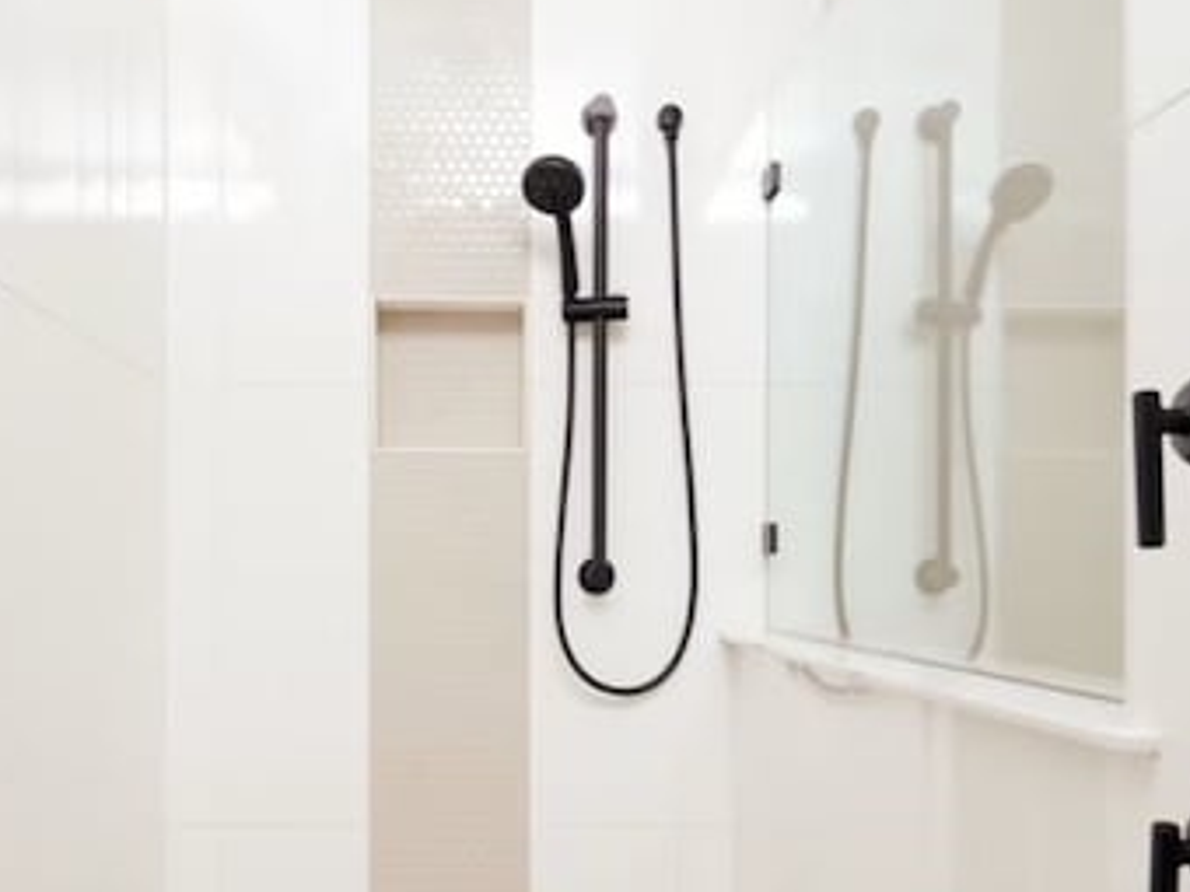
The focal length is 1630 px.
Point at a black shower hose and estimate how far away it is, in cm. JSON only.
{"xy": [691, 466], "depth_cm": 244.9}
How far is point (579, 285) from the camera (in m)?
2.406
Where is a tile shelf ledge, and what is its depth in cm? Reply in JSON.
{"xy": [960, 690], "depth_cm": 143.5}
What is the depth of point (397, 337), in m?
2.513
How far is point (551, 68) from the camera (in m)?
2.419
